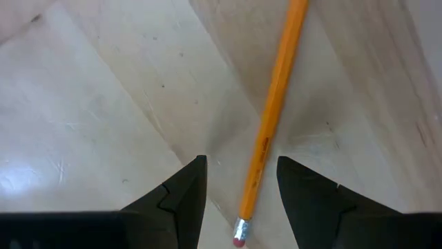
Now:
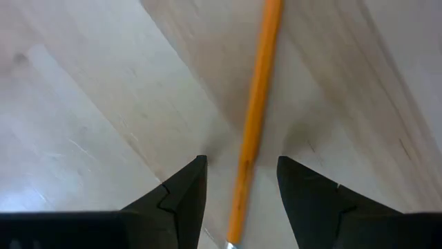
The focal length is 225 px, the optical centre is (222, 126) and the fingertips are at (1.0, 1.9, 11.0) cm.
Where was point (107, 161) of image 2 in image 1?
[122, 132]
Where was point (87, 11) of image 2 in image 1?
out of view
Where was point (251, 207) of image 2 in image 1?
[265, 185]
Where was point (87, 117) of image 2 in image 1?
[104, 86]
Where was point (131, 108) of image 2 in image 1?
[150, 78]
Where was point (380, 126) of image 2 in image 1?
[399, 110]
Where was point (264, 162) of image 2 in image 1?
[281, 139]
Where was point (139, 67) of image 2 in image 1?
[162, 34]
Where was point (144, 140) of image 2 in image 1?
[162, 112]
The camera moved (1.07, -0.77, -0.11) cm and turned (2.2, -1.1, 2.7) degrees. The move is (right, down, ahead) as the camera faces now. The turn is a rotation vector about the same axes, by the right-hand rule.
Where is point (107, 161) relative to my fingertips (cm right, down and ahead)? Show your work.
In image 1: (122, 132)
Lens distortion: small
With the camera's turn undone = (122, 132) rotated by (-2.2, 1.1, -2.7) degrees = (128, 145)
Parallax in x = 128 - 107 = 21 px
Pixels from centre = 128 - 222 = -94 px
Depth = (focal length · move right - pixels from centre · move ahead) / parallax = (225 · 1.07 - (-94) · (-0.11)) / 21 = (240.75 - 10.34) / 21 = 230.41 / 21 = 11.0 cm
Right of the camera = (x - centre x) · depth / focal length = (107 - 222) · 11.0 / 225 = -5.6 cm
Down from the camera = (y - centre y) · depth / focal length = (161 - 126) · 11.0 / 225 = 1.7 cm
Offset = (right, down, depth) - fingertips = (-5.6, 1.7, 11.0) - (1.0, 1.9, 11.0) = (-6.6, -0.2, 0.0) cm
Between the fingers? no
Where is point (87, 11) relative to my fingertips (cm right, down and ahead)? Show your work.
In image 1: out of view, so can't triangulate
Depth by eye ≈ 9.2 cm
Right of the camera = (x - centre x) · depth / focal length = (87 - 222) · 9.2 / 225 = -5.5 cm
Down from the camera = (y - centre y) · depth / focal length = (11 - 126) · 9.2 / 225 = -4.7 cm
Offset = (right, down, depth) - fingertips = (-5.5, -4.7, 9.2) - (1.0, 1.9, 11.0) = (-6.5, -6.6, -1.8) cm
Between the fingers? no
